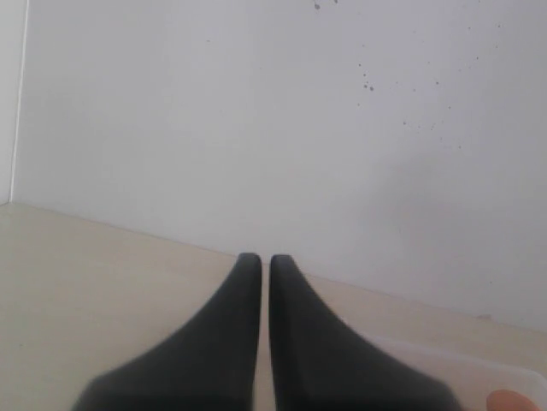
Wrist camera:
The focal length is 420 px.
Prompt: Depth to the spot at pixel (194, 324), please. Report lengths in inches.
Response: about 3.0in

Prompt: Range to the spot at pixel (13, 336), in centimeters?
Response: about 43.4cm

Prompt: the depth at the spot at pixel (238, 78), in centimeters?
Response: about 64.2cm

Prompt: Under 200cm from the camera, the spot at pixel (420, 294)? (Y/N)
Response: Y

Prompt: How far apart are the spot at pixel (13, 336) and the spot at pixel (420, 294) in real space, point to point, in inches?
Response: about 23.0in

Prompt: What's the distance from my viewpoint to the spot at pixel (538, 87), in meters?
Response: about 0.587m

